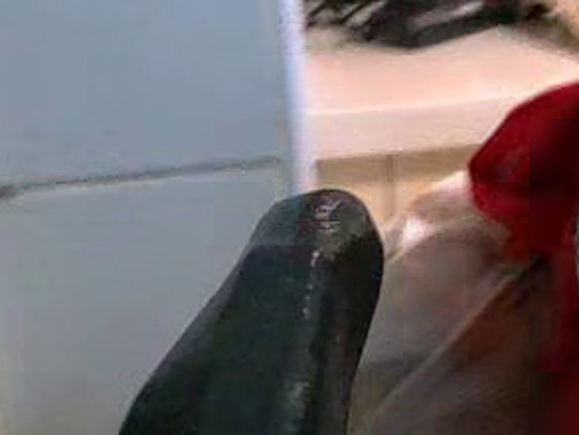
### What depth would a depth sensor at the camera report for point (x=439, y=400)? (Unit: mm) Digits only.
289

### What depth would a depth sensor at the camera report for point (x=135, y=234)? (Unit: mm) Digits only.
305

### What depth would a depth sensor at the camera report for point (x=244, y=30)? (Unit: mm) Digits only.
276

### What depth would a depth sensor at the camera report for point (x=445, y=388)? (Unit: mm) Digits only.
289

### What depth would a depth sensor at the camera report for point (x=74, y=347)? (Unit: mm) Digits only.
323

